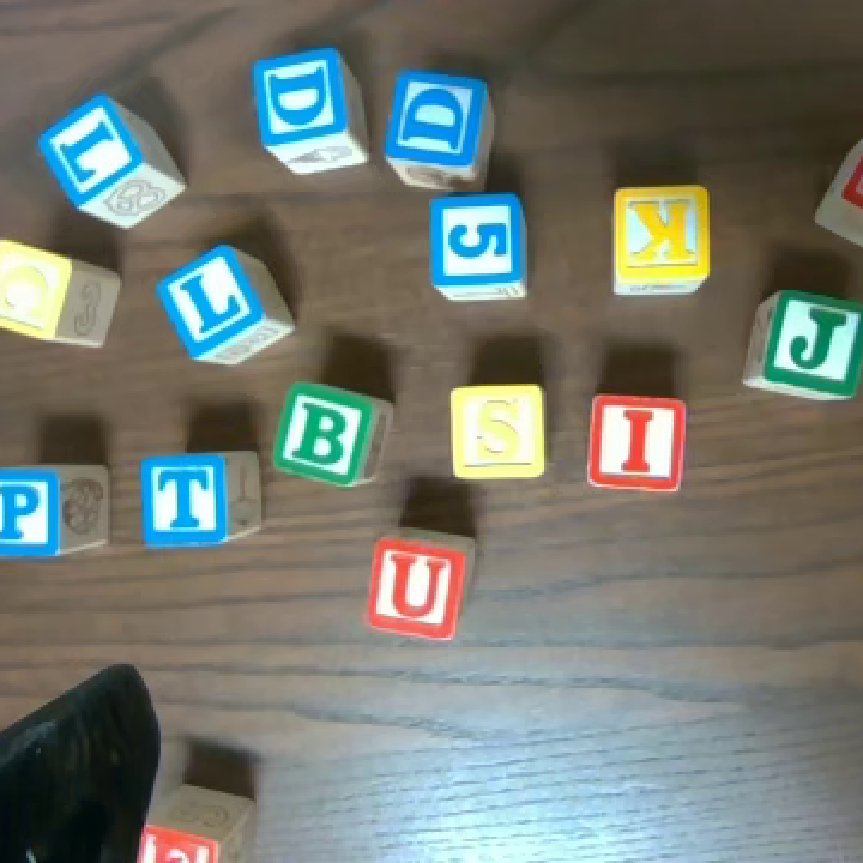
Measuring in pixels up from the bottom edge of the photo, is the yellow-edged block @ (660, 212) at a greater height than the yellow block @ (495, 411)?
Yes.
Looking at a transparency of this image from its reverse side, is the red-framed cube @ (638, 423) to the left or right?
Left.
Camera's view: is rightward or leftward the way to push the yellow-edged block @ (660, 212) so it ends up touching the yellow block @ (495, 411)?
Leftward.
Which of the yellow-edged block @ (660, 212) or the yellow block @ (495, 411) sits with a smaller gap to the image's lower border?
The yellow block.
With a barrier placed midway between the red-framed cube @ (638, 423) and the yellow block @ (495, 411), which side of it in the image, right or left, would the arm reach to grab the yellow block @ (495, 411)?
Left.
